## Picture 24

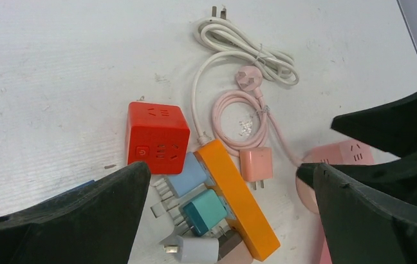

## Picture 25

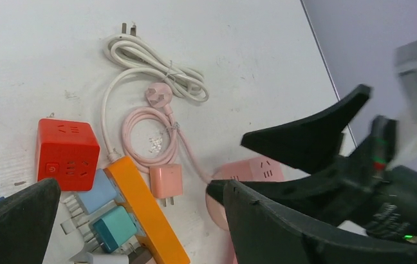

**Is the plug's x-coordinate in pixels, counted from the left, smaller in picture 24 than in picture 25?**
no

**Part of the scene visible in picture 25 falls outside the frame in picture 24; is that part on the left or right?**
right

